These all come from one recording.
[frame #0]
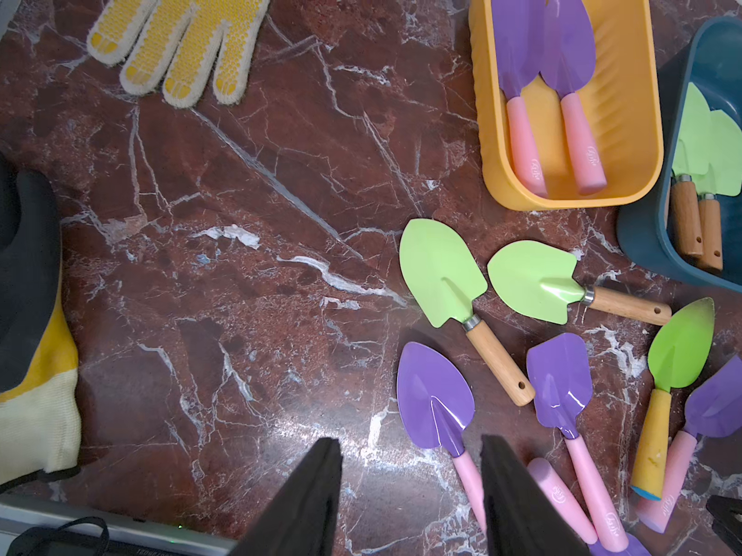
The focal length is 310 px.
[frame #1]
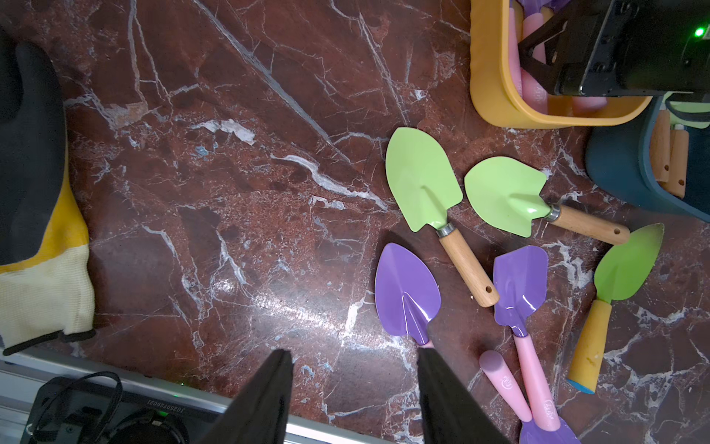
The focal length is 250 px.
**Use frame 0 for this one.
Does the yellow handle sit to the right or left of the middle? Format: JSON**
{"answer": "right"}

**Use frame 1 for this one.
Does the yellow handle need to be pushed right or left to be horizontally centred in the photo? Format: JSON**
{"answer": "left"}

